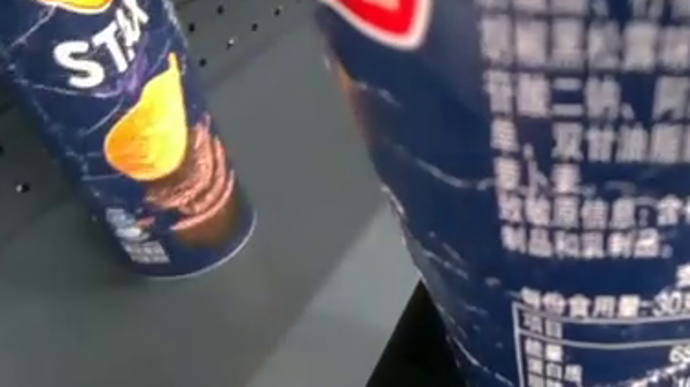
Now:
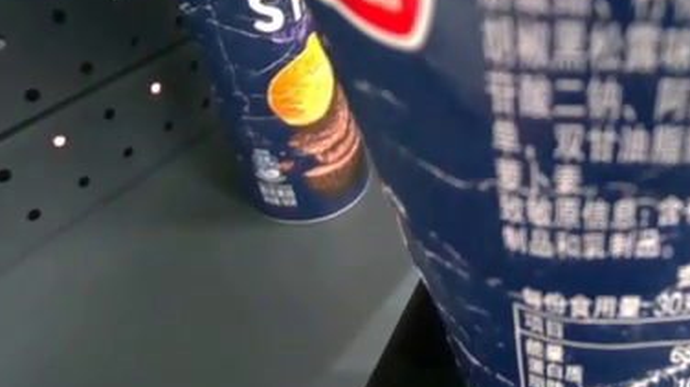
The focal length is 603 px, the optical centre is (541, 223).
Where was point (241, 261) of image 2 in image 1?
[113, 332]
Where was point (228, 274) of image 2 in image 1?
[98, 349]
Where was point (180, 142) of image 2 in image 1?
[39, 202]
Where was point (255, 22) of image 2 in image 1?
[70, 79]
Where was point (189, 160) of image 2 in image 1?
[53, 221]
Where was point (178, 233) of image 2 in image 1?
[39, 309]
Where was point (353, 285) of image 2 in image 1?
[243, 343]
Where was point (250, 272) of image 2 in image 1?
[124, 343]
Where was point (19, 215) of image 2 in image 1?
out of view
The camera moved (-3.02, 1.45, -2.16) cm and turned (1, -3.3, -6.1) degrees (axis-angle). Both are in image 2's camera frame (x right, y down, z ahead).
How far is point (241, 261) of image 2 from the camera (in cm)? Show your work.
Match in image 1: (113, 332)
Lens distortion: small
With the camera's turn undone = (113, 332) rotated by (-1, 3.3, 6.1) degrees = (153, 296)
Disparity in x = 153 − 241 = -88 px
Pixels from centre = 153 − 541 = -388 px
Depth = (focal length × move right − pixels from centre × move ahead) ÷ disparity = (603 × (-3.02) − (-388) × (-2.16)) ÷ (-88) = (-1821.06 − 838.08) ÷ (-88) = -2659.14 ÷ (-88) = 30.2 cm
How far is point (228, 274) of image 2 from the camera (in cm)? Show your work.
Match in image 1: (98, 349)
Lens distortion: small
With the camera's turn undone = (98, 349) rotated by (-1, 3.3, 6.1) degrees = (137, 310)
Disparity in x = 137 − 228 = -91 px
Pixels from centre = 137 − 541 = -404 px
Depth = (focal length × move right − pixels from centre × move ahead) ÷ disparity = (603 × (-3.02) − (-404) × (-2.16)) ÷ (-91) = (-1821.06 − 872.64) ÷ (-91) = -2693.7 ÷ (-91) = 29.6 cm
